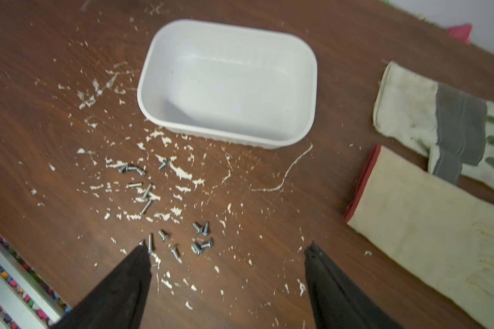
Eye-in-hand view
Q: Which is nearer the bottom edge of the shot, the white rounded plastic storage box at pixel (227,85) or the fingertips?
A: the fingertips
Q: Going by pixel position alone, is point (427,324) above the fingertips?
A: no
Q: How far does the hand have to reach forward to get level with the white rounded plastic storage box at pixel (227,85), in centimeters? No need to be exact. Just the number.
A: 30
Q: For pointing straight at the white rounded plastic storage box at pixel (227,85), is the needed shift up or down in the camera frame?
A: up
